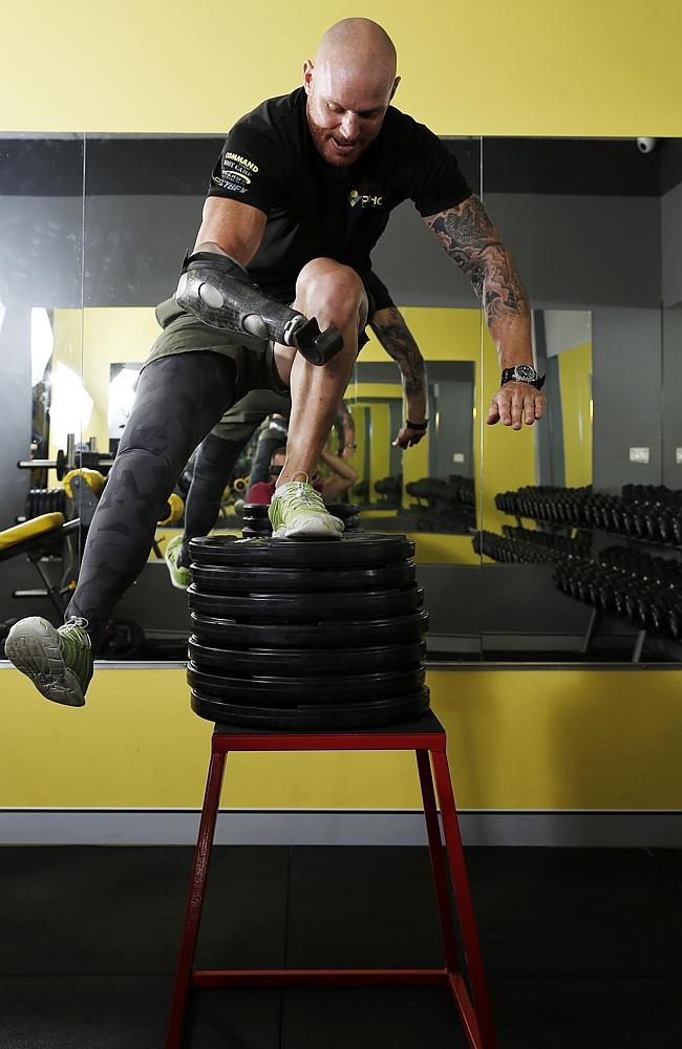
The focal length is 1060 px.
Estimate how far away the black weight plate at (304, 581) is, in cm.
168.4
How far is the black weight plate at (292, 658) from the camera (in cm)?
166.8
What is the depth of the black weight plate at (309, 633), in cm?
167.6
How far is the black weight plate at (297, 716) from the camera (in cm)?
164.6
